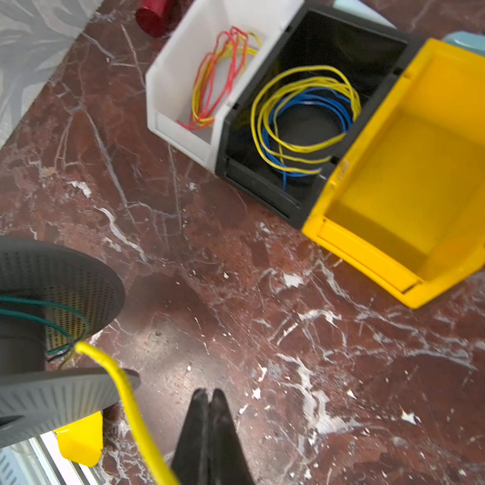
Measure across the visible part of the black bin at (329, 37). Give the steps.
Real size ≈ 11.7 cm
Opposite edges: (259, 68), (358, 133)
Size in pixels = √((358 − 259)² + (133 − 68)²) = 118 px
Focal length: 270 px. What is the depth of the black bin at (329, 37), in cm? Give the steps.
Depth = focal length × real size ÷ size in pixels = 270 × 11.7 ÷ 118 = 26.8 cm
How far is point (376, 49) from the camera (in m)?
0.263
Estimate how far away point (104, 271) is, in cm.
18.5
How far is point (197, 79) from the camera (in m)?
0.376
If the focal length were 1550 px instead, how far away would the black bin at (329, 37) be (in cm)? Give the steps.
Depth = focal length × real size ÷ size in pixels = 1550 × 11.7 ÷ 118 = 153.7 cm
